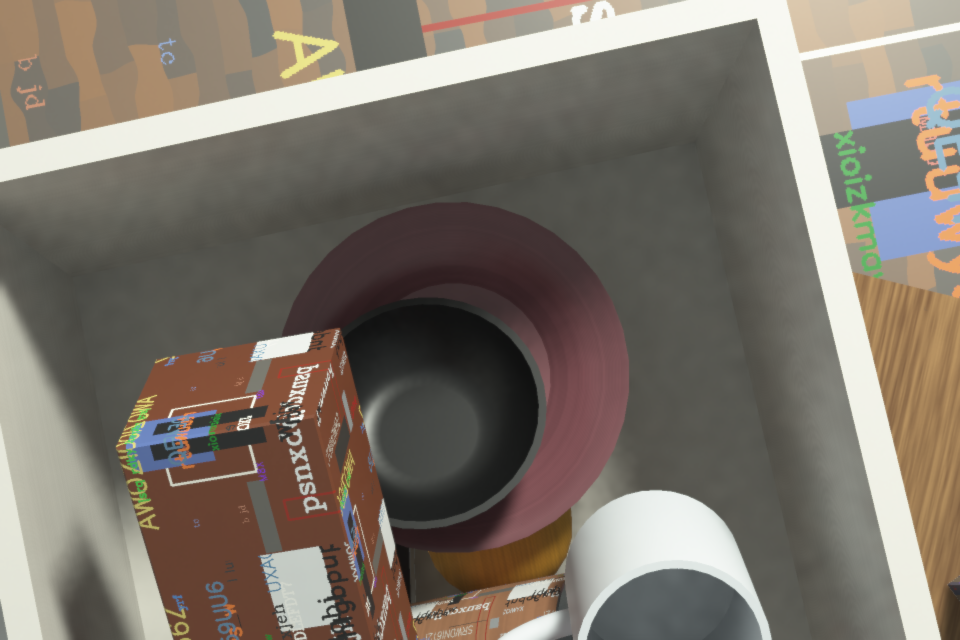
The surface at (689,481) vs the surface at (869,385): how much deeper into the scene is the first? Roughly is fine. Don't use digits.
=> twenty-one centimetres
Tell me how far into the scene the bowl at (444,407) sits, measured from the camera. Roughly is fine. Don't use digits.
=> eighty-eight centimetres
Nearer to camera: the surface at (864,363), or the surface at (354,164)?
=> the surface at (864,363)
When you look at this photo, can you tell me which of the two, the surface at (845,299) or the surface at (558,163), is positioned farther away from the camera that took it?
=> the surface at (558,163)
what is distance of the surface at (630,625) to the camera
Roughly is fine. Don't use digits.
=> eighty-three centimetres
